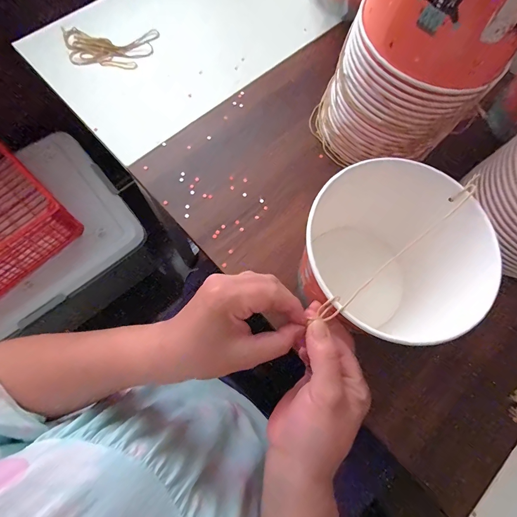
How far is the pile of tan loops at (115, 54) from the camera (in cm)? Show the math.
Opposite edges: (62, 35), (159, 37)
Actual size ≈ 14.6 cm
Size in pixels = √((159 − 62)² + (37 − 35)²) = 97 px
Focal length ≈ 310 px
Depth = focal length × actual size / size in pixels = 310 × 14.6 / 97 = 46.7 cm
